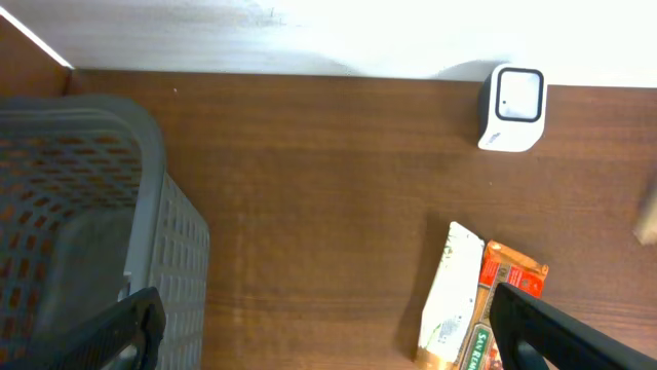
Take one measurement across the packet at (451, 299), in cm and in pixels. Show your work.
Actual size ≈ 6.2 cm
Edges: (429, 293), (473, 306)
Apparent size = √((473 − 429)² + (306 − 293)²) = 46 px
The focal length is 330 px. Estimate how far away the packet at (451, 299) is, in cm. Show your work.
Depth = focal length × actual size / apparent size = 330 × 6.2 / 46 = 44.5 cm
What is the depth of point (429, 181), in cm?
56.8
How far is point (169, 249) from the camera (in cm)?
34.3
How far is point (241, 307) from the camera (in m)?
0.505
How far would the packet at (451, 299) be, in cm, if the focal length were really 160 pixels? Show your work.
Depth = focal length × actual size / apparent size = 160 × 6.2 / 46 = 21.6 cm
